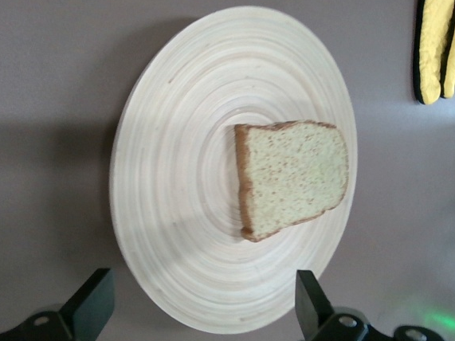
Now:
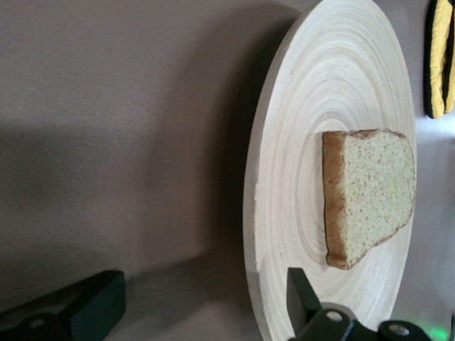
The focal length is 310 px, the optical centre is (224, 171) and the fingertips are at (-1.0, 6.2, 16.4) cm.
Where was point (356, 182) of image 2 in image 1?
[267, 168]
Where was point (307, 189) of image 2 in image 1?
[214, 173]
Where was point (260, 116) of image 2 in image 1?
[122, 119]
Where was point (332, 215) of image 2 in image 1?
[243, 195]
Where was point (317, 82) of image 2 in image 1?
[219, 83]
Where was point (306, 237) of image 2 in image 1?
[213, 212]
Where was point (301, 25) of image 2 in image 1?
[170, 42]
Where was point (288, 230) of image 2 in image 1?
[185, 206]
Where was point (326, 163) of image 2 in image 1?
[238, 151]
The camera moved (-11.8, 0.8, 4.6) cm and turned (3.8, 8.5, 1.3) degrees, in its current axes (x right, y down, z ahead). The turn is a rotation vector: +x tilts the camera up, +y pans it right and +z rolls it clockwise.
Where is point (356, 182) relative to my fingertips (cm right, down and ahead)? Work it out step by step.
In image 1: (267, 168)
Lens distortion: small
Corrected for the turn = (267, 168) rotated by (-3.8, -8.5, -1.3) degrees = (221, 188)
Parallax in x = 221 − 356 = -135 px
Pixels from centre = 221 − 224 = -3 px
Depth = (focal length × move right − pixels from centre × move ahead) / parallax = (310 × (-11.8) − (-3) × 4.6) / (-135) = (-3658 − (-13.8)) / (-135) = -3644.2 / (-135) = 27.0 cm
Right of the camera = (x − centre x) × depth / focal length = (356 − 224) × 27.0 / 310 = 11.5 cm
Down from the camera = (y − centre y) × depth / focal length = (182 − 171) × 27.0 / 310 = 1.0 cm
From the fingertips = (right, down, depth) − fingertips = (11.5, 1.0, 27.0) − (-1.0, 6.2, 16.4) = (12.5, -5.2, 10.6) cm
Would closing now pinch that exact spot? no
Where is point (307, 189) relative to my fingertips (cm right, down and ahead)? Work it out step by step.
In image 1: (214, 173)
Lens distortion: small
Corrected for the turn = (214, 173) rotated by (-3.8, -8.5, -1.3) degrees = (168, 195)
Parallax in x = 168 − 307 = -139 px
Pixels from centre = 168 − 224 = -56 px
Depth = (focal length × move right − pixels from centre × move ahead) / parallax = (310 × (-11.8) − (-56) × 4.6) / (-139) = (-3658 − (-257.6)) / (-139) = -3400.4 / (-139) = 24.5 cm
Right of the camera = (x − centre x) × depth / focal length = (307 − 224) × 24.5 / 310 = 6.6 cm
Down from the camera = (y − centre y) × depth / focal length = (189 − 171) × 24.5 / 310 = 1.4 cm
From the fingertips = (right, down, depth) − fingertips = (6.6, 1.4, 24.5) − (-1.0, 6.2, 16.4) = (7.6, -4.8, 8.1) cm
Would closing now pinch that exact spot? no
